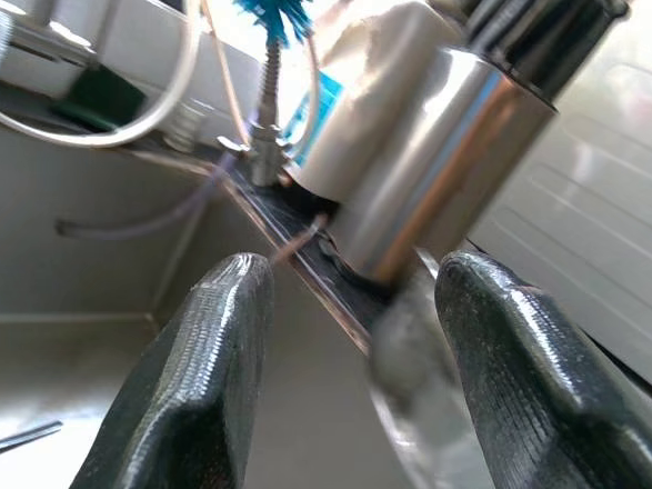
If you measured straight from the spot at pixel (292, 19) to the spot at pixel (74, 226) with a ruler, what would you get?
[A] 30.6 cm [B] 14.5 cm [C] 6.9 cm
A
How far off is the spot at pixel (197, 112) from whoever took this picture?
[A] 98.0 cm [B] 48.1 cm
B
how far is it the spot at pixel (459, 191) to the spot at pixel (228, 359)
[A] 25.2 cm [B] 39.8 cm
B
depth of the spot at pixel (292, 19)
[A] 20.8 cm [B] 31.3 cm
B
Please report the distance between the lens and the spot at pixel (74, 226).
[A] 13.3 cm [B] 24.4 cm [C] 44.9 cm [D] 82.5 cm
C
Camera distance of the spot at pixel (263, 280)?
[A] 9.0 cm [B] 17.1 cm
A
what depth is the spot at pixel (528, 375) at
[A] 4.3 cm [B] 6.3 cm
B
